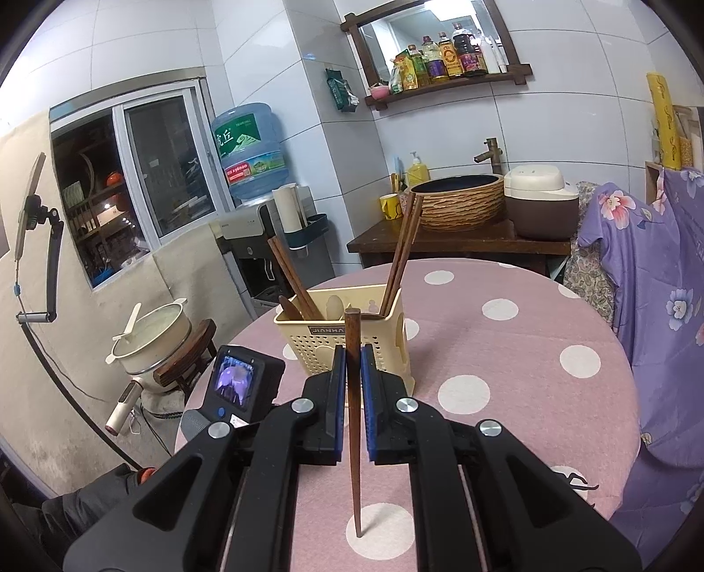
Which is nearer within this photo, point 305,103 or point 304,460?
point 304,460

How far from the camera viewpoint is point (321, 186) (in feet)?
3.438

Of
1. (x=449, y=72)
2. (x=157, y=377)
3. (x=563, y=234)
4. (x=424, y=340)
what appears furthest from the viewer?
(x=449, y=72)

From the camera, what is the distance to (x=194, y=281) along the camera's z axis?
1.020 metres

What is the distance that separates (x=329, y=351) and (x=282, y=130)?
1.045 m

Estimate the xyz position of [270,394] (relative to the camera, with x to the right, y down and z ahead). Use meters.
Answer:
(-0.079, 0.106, 0.235)

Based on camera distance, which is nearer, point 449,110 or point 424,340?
point 424,340

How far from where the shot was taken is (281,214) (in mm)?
925

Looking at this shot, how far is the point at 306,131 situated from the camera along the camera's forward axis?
3.087 feet

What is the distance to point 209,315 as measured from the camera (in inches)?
42.64

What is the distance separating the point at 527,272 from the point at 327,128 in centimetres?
85.4

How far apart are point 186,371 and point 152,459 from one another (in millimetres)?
419

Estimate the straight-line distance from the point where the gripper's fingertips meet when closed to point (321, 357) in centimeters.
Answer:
19.4

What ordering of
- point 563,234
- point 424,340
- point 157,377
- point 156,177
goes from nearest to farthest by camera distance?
point 424,340 → point 157,377 → point 563,234 → point 156,177

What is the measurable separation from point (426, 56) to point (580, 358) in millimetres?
1176

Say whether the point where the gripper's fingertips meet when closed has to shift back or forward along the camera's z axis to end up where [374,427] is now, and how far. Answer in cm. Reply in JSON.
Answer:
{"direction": "back", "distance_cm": 6.1}

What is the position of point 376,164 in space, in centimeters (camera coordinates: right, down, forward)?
(11.2, -56.6, 118.9)

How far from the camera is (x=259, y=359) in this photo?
245mm

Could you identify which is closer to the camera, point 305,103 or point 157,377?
point 157,377

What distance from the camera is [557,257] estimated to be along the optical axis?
24.79 inches

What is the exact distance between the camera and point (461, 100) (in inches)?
35.10

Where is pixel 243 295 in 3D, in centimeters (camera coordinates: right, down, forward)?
(-52.5, 5.7, 122.7)

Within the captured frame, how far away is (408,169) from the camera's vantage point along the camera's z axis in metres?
1.204

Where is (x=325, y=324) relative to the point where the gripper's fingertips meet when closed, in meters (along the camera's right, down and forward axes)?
(-0.029, 0.006, 0.150)

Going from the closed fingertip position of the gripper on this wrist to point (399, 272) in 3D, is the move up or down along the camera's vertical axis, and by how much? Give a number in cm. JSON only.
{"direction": "up", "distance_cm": 4.9}

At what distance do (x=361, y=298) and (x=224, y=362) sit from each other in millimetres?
179

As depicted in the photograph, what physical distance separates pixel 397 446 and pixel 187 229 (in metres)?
1.241
